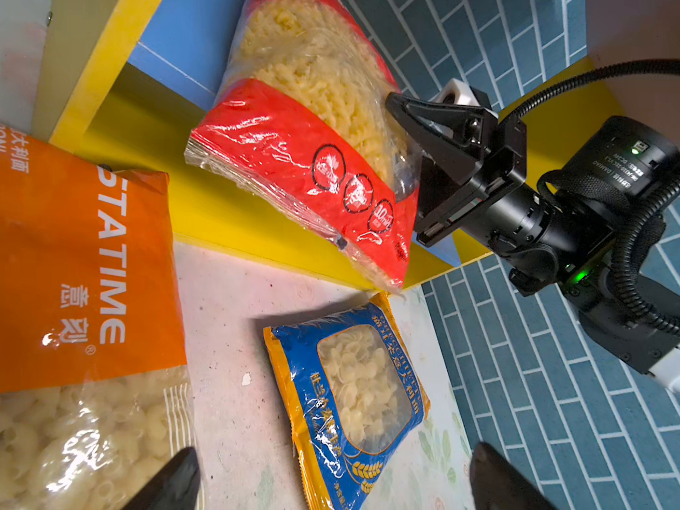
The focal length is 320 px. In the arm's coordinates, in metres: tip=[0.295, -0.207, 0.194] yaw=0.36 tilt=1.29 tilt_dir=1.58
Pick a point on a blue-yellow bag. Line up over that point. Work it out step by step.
Blue-yellow bag: at (356, 401)
Spot straight below the gripper: (101, 498)
Error right in the image: about 0.209 m
Error up in the image: about 0.091 m
Image right, in the arm's axes = (cos(yaw), sin(yaw)) = (cos(0.36), sin(0.36)) = (0.936, 0.352)
Image up, in the arm's axes = (-sin(yaw), cos(yaw)) = (-0.352, 0.936)
Move = error right * image right + error up * image up = 0.209 * (0.936, 0.352) + 0.091 * (-0.352, 0.936) = (0.164, 0.159) m
New position = tip + move = (0.295, -0.207) + (0.164, 0.159) = (0.459, -0.048) m
Distance to move = sqrt(0.164^2 + 0.159^2) = 0.228 m
Lined up before moving (within 0.02 m)? 0.228 >= 0.02, so no
